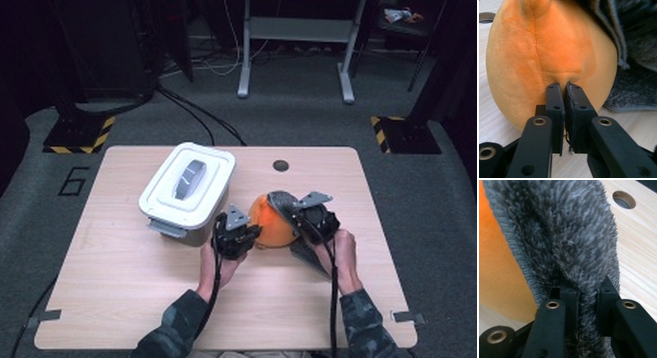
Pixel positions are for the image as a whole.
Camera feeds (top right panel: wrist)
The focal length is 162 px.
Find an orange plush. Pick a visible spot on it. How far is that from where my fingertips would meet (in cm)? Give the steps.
Where the fingertips would meet: pixel (562, 99), depth ≈ 11.4 cm
Orange plush: pixel (547, 52), depth ≈ 10.4 cm
Forward = object depth − fingertip depth = 10.4 − 11.4 = -1.0 cm
Right of the fingertips ≈ -1.0 cm
Down from the fingertips ≈ -3.1 cm
Distance = √(forward² + right² + down²) = √((-1.0)² + (-1.0)² + (-3.1)²) = 3.4 cm
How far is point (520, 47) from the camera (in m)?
0.101
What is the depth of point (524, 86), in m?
0.105
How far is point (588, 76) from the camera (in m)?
0.114
